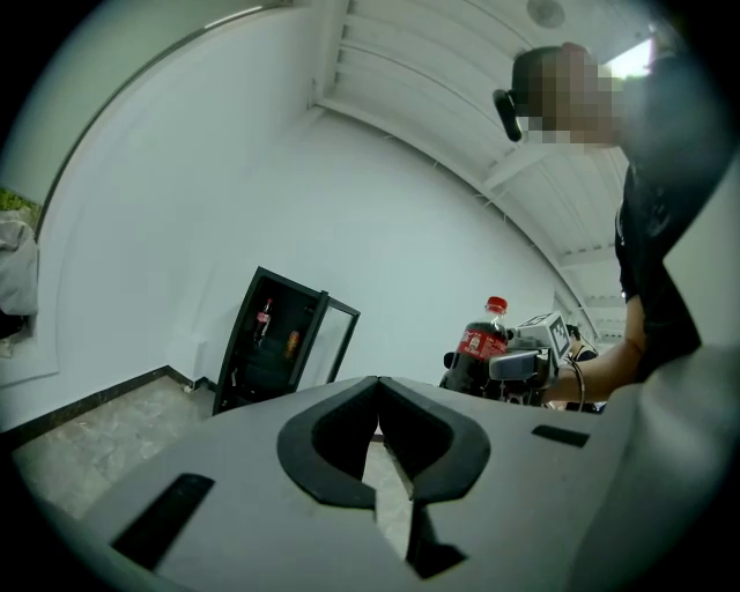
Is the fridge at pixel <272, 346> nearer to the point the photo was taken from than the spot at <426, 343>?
Yes
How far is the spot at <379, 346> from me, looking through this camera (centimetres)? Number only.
131.4
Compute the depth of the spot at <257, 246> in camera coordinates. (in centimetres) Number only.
109.8
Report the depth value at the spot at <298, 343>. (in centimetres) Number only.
97.2
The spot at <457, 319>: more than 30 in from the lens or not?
Yes
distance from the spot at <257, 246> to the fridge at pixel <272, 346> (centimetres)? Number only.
70.6
